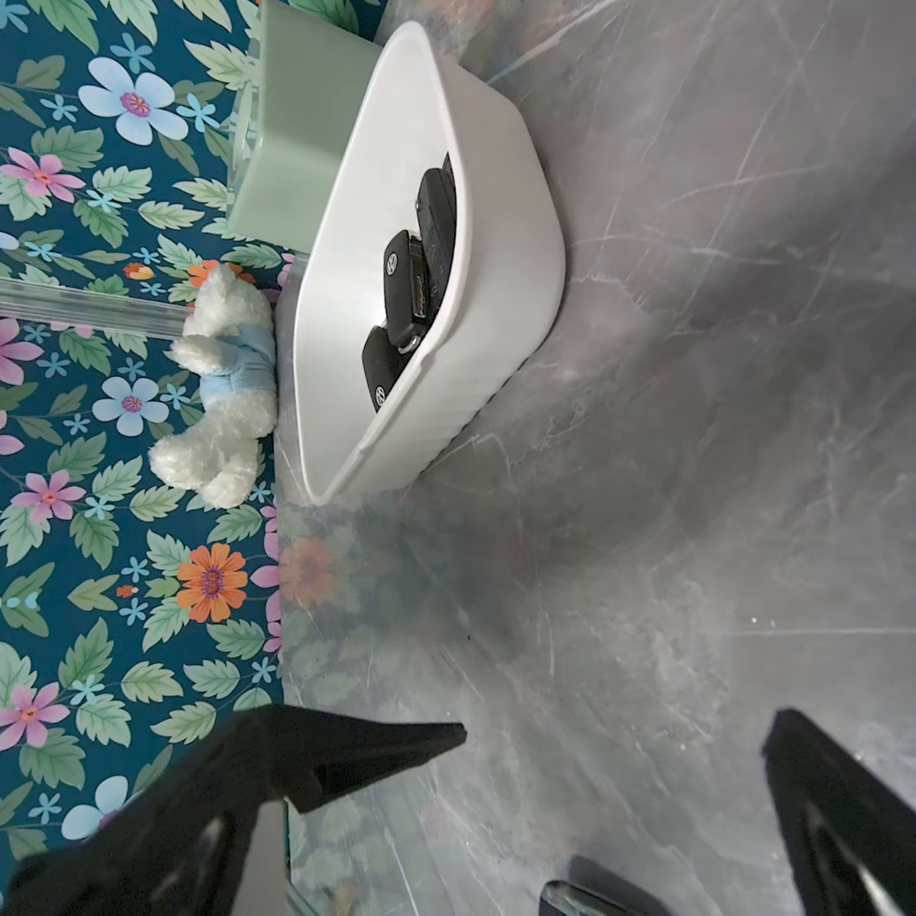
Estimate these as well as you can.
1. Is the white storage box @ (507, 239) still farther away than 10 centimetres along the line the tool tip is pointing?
Yes.
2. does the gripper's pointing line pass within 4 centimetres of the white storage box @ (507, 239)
No.
